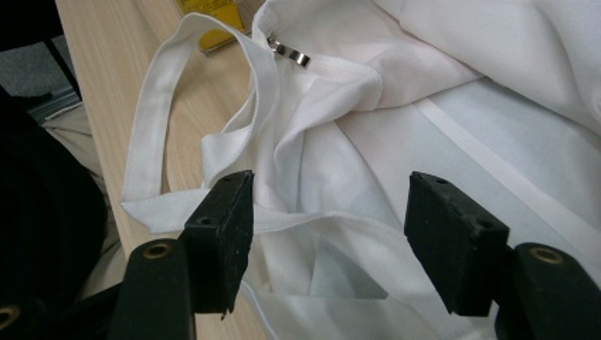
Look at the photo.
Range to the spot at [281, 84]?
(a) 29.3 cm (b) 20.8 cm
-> (b) 20.8 cm
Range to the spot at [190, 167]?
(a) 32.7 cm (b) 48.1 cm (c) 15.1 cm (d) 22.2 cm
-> (d) 22.2 cm
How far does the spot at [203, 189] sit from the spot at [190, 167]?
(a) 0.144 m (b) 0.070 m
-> (b) 0.070 m
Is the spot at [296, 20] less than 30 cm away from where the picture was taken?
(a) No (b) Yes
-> (b) Yes
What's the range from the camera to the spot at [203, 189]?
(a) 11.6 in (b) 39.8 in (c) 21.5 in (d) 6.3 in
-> (d) 6.3 in
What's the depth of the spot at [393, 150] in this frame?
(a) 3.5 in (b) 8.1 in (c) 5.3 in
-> (b) 8.1 in
